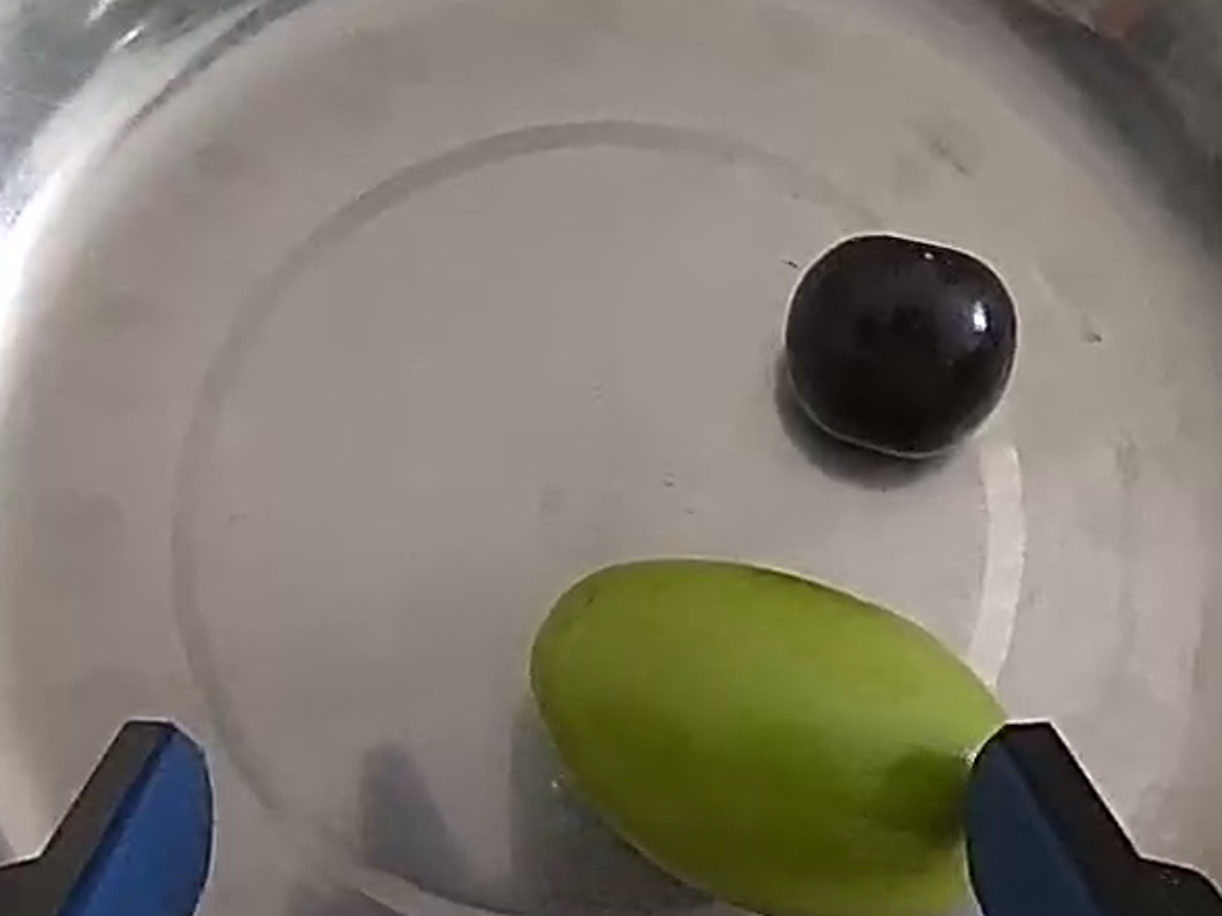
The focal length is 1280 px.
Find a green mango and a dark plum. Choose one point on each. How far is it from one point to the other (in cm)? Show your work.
Green mango: at (765, 731), depth ≈ 12.3 cm
Dark plum: at (902, 327), depth ≈ 14.2 cm
Offset in the image plane ≈ 4.5 cm
Depth offset = 14.2 − 12.3 = 1.9 cm
Distance = √(offset in the image plane² + depth offset²) = √(4.5² + 1.9²) = 4.9 cm
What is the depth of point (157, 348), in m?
0.174
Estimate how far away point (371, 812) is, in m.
0.155
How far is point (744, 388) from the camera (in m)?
0.167
